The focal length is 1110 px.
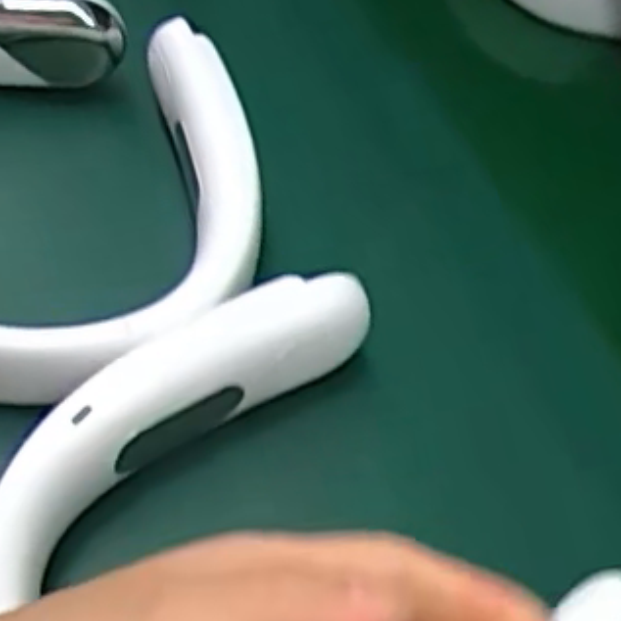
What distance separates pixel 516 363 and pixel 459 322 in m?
0.032

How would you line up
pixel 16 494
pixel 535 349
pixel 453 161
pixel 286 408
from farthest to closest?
pixel 453 161 > pixel 535 349 > pixel 286 408 > pixel 16 494

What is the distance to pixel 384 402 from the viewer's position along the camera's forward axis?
0.503 metres

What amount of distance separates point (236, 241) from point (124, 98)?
14.6cm

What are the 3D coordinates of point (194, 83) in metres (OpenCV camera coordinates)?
(-0.055, -0.109, 0.524)

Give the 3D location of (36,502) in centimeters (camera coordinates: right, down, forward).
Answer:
(-9.9, 6.9, 40.1)

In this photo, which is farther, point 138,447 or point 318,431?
point 318,431

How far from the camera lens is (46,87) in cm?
56.1

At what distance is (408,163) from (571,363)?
5.29 inches

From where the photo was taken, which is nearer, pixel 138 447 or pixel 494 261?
pixel 138 447

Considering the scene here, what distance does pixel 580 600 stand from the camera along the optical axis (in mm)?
385

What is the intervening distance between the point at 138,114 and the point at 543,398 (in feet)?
0.799

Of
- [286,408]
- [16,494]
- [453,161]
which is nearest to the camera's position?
[16,494]

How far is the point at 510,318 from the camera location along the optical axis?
1.760ft

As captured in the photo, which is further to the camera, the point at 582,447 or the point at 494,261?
the point at 494,261

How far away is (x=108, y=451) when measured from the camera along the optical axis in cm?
41.2

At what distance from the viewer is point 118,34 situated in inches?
21.84

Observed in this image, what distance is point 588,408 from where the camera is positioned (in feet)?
1.693

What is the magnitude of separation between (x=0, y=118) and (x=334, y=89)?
18.6cm

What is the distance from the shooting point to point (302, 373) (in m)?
0.453

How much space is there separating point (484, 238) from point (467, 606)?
0.299 m

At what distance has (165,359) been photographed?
41.9 centimetres

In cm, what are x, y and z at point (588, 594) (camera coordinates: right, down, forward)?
(9.1, 9.3, 38.7)
